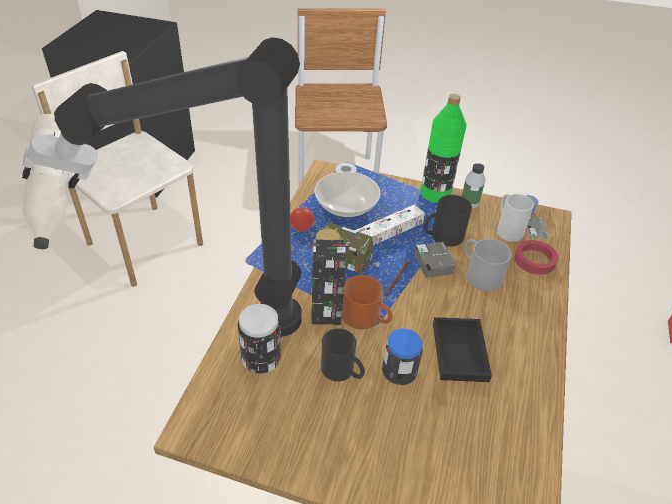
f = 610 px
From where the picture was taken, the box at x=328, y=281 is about 1.3 m away.
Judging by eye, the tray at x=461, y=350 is 1.4 m from the camera.
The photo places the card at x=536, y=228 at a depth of 1.7 m.
